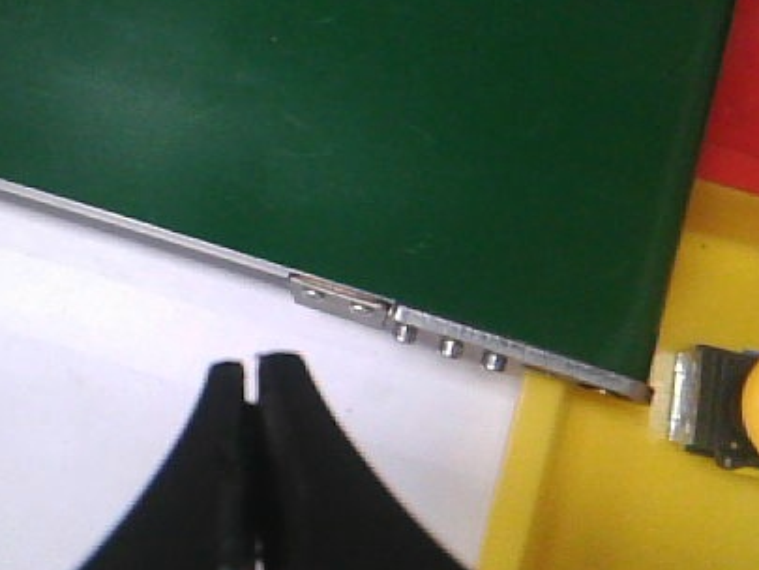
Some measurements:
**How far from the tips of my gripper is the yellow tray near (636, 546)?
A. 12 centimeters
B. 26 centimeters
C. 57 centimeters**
B. 26 centimeters

